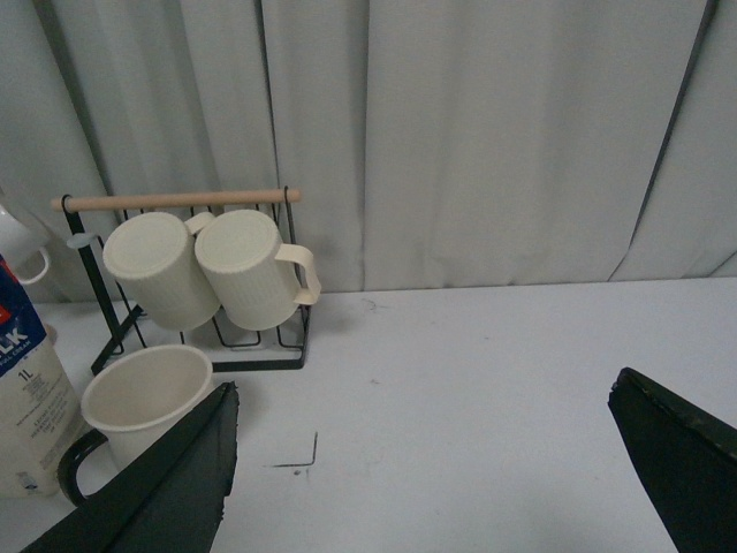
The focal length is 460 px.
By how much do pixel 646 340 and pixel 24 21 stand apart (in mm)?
715

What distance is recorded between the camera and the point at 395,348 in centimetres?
52.2

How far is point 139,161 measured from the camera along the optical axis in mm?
486

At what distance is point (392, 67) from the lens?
447 mm

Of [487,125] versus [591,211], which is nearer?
[487,125]

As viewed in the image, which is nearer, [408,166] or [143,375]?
[143,375]

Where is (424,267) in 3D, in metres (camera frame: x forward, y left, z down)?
(0.603, -0.073, -0.019)

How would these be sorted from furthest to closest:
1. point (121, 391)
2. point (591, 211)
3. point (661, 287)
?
1. point (661, 287)
2. point (591, 211)
3. point (121, 391)

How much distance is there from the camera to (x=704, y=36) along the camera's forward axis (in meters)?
0.443

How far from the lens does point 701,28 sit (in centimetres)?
44.1

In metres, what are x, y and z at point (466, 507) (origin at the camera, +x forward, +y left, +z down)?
(0.352, -0.076, 0.174)

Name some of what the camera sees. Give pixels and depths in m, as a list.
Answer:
- pale grey pleated curtain [483, 138]: 0.497 m

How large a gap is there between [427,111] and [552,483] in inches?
14.40

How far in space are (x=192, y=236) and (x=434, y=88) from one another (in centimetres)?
27.8

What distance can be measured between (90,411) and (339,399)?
0.703 ft

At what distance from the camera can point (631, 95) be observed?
18.52 inches

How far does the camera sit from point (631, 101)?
47.5 cm

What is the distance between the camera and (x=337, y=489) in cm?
36.8
